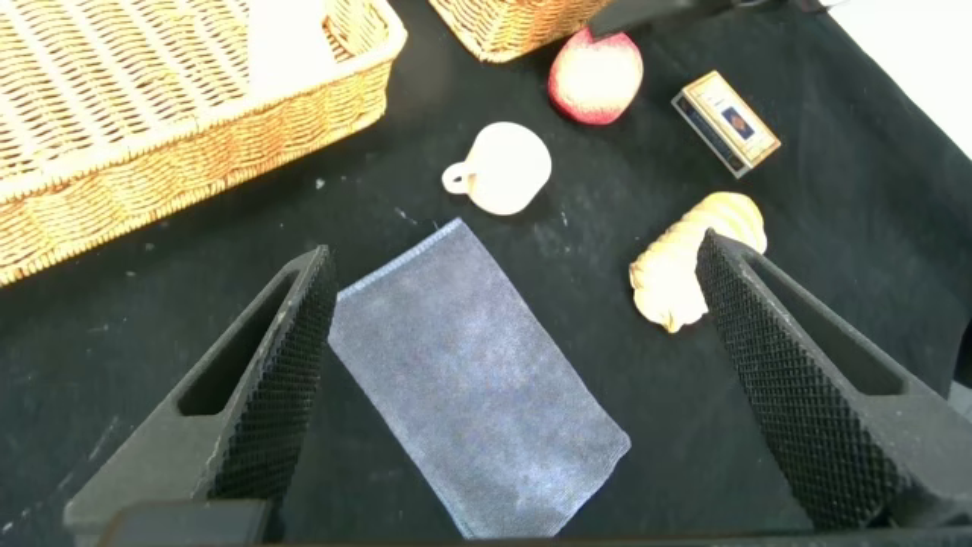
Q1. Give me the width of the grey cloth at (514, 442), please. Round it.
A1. Maybe 11 centimetres.

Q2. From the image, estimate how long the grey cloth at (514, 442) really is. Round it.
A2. 18 centimetres.

